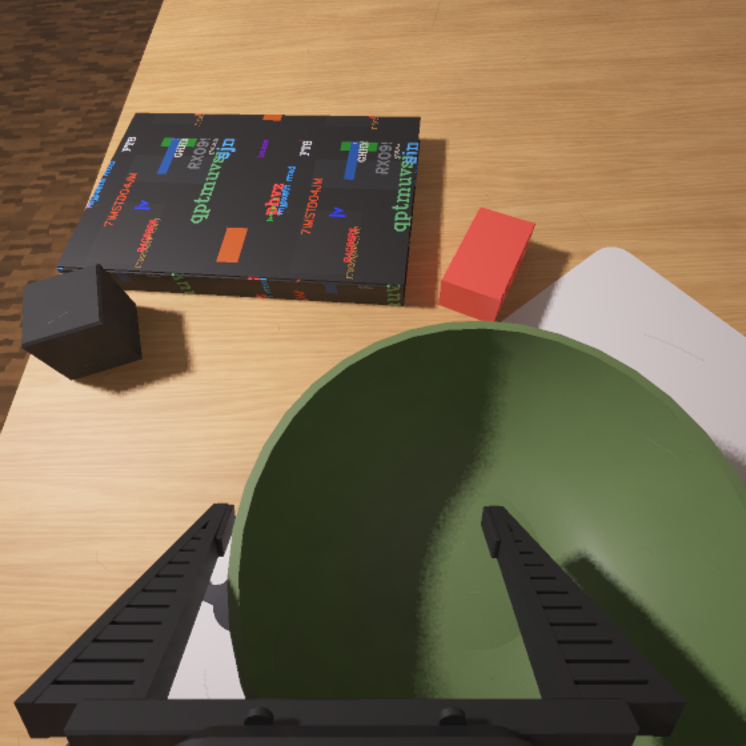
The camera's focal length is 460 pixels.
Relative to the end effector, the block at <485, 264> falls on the right.
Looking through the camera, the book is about 23.7cm away.
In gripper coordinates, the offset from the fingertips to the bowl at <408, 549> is 1.8cm to the right, 3.0cm down and 1.5cm forward.
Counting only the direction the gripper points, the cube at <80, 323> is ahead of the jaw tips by 7.0cm.
